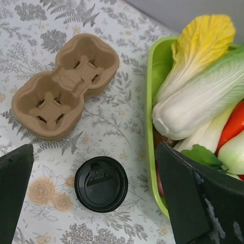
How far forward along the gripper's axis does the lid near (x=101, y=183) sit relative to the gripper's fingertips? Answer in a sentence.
The gripper's remaining advance to be level with the lid near (x=101, y=183) is 0.078 meters.

